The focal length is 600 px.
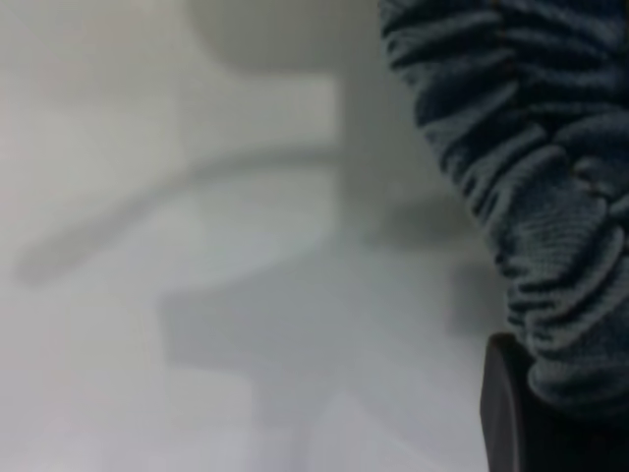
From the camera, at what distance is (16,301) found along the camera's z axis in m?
0.246

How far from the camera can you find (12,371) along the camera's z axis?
0.825 feet

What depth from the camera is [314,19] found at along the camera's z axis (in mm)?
230

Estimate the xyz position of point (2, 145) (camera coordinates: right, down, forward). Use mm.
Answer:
(-123, -38, 234)

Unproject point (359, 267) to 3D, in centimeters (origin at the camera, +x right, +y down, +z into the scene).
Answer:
(1.6, 1.0, 24.8)

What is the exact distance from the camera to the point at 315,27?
230 millimetres

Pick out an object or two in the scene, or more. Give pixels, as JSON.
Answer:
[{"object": "gathered waistband", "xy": [537, 188]}]

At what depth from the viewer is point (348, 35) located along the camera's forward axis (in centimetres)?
23.1

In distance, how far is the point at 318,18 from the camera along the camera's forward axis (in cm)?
23.0

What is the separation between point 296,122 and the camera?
23.7 centimetres

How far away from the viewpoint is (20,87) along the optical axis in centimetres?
23.0
